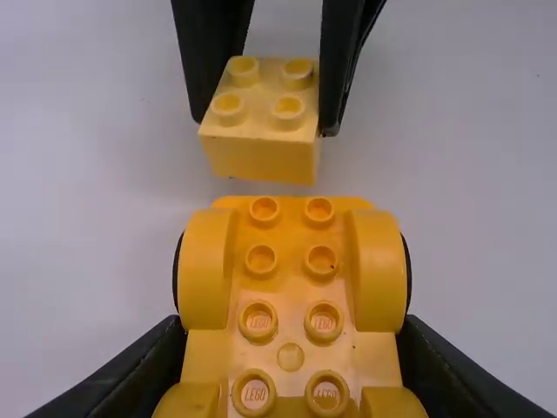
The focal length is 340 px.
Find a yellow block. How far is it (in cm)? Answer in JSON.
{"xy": [258, 130], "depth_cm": 9.4}
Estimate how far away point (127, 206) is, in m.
0.128
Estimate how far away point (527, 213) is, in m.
0.125
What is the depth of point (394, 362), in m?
0.080
